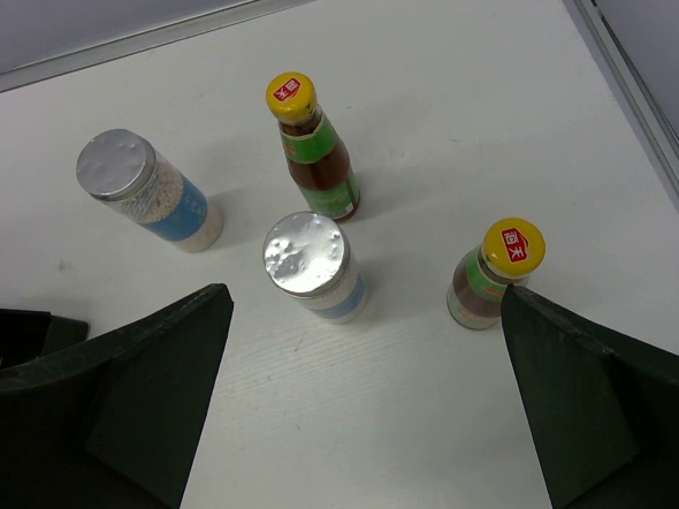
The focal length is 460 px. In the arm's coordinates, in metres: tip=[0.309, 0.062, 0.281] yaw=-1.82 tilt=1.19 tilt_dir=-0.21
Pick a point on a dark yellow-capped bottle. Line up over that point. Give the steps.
Dark yellow-capped bottle: at (505, 261)
Going straight down, the gripper lands at: (399, 353)
Gap right in the picture ~ 0.067 m
Gap up in the picture ~ 0.034 m
Picture right, in the arm's axes = (cos(yaw), sin(yaw)) = (cos(-1.82), sin(-1.82)) = (-0.247, -0.969)
Picture up, in the arm's axes = (-sin(yaw), cos(yaw)) = (0.969, -0.247)
Move = gap right * picture right + gap up * picture up = 0.067 * (-0.247, -0.969) + 0.034 * (0.969, -0.247) = (0.016, -0.073) m
Target = tip + move = (0.309, 0.062) + (0.016, -0.073) = (0.325, -0.011) m
Length of the move = sqrt(0.016**2 + (-0.073)**2) = 0.075 m
Lined up before the move (within 0.02 m)? 0.075 >= 0.02, so no
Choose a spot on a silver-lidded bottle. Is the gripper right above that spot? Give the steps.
Silver-lidded bottle: at (306, 258)
Going straight down, the gripper lands at: (399, 353)
Gap right in the picture ~ -0.053 m
Gap up in the picture ~ 0.050 m
Picture right, in the arm's axes = (cos(yaw), sin(yaw)) = (cos(-1.82), sin(-1.82)) = (-0.247, -0.969)
Picture up, in the arm's axes = (-sin(yaw), cos(yaw)) = (0.969, -0.247)
Move = gap right * picture right + gap up * picture up = -0.053 * (-0.247, -0.969) + 0.050 * (0.969, -0.247) = (0.062, 0.039) m
Target = tip + move = (0.309, 0.062) + (0.062, 0.039) = (0.371, 0.101) m
Length of the move = sqrt(0.062**2 + 0.039**2) = 0.073 m
Lined up (within 0.02 m)? 0.073 >= 0.02, so no
